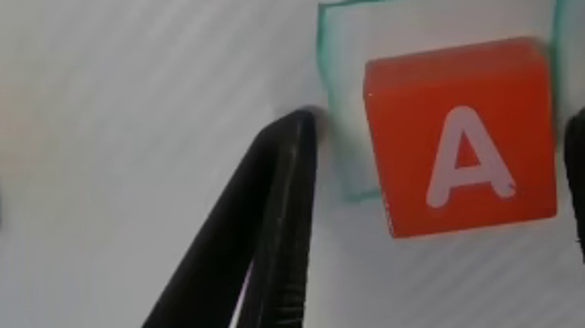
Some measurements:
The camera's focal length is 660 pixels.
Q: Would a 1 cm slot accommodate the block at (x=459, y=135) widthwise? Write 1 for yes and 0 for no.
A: 0
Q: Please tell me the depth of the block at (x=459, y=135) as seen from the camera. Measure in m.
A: 0.108 m
